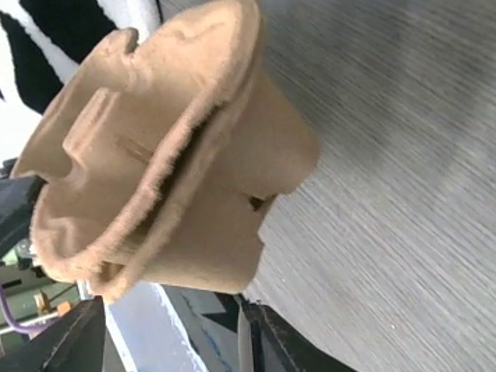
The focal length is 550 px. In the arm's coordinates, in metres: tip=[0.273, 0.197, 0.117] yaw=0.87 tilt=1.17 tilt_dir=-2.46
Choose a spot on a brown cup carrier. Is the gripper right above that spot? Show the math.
Brown cup carrier: pixel (170, 144)
Going straight down, the gripper lands at: (466, 219)
Offset right in the picture ≈ -0.022 m
Offset up in the picture ≈ 0.037 m
Picture right, in the arm's axes = (cos(yaw), sin(yaw)) = (cos(0.87), sin(0.87)) = (0.645, 0.764)
Picture up, in the arm's axes = (-sin(yaw), cos(yaw)) = (-0.764, 0.645)
Move = offset right · picture right + offset up · picture up = -0.022 · (0.645, 0.764) + 0.037 · (-0.764, 0.645) = (-0.042, 0.007) m
New position = tip + move = (0.273, 0.197) + (-0.042, 0.007) = (0.231, 0.204) m
Length of the move = √((-0.042)² + 0.007²) = 0.043 m
Lined up (within 0.02 m)? 0.043 ≥ 0.02, so no
